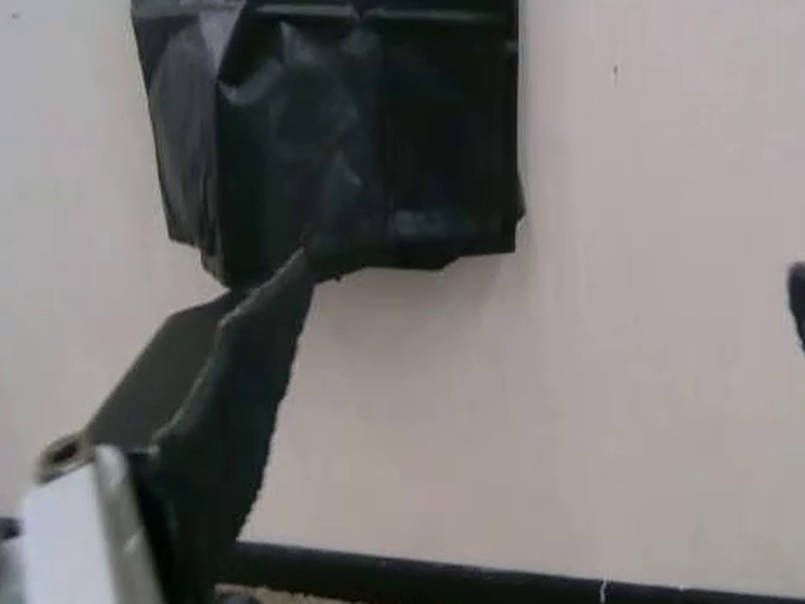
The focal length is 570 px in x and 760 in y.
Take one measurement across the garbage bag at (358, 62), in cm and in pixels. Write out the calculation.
Actual span ≈ 27.0 cm
Opposite edges: (141, 63), (515, 62)
Span in the image = √((515 - 141)² + (63 - 62)²) = 374 px
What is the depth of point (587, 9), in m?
0.409
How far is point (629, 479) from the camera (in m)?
0.541
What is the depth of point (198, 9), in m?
0.368
